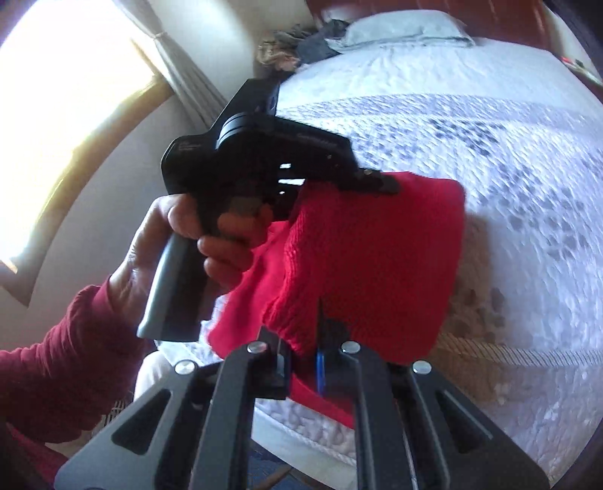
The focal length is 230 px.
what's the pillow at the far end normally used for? resting your head on
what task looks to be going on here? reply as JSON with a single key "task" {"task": "handling a red cloth over a bed with hand-held grippers"}
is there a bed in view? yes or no yes, there is
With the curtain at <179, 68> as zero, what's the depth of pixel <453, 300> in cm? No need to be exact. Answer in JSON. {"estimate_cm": -66}
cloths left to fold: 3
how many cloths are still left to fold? There are 3 cloths left to fold.
